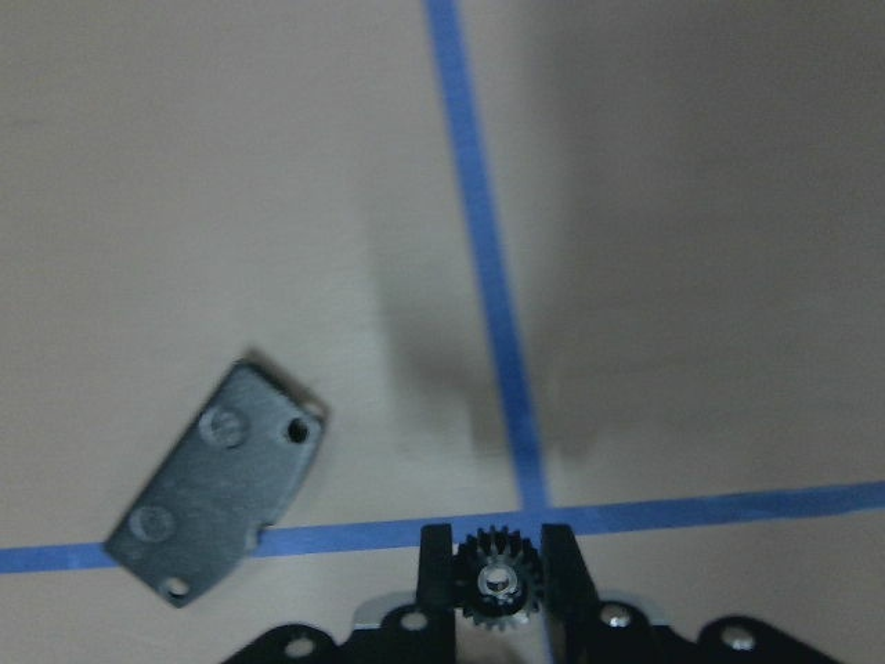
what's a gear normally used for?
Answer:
a gear is used to pass turning motion and force from one part of a machine to another.
Whats the length of the flat black plate at (215, 479)
Use millimeters. A rough figure will do.
Answer:
~91 millimeters
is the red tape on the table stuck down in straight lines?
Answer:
the lines are straight, but the tape is blue
For a two-finger grasp, how wide is the flat black plate at (215, 479)? Use millimeters. A rough figure will do.
Answer:
~43 millimeters
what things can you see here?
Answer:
a dark plate with holes, a small gear, gripper fingers, blue tape
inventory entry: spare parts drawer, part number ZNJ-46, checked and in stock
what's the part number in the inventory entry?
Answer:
the part number is ZNJ-46.
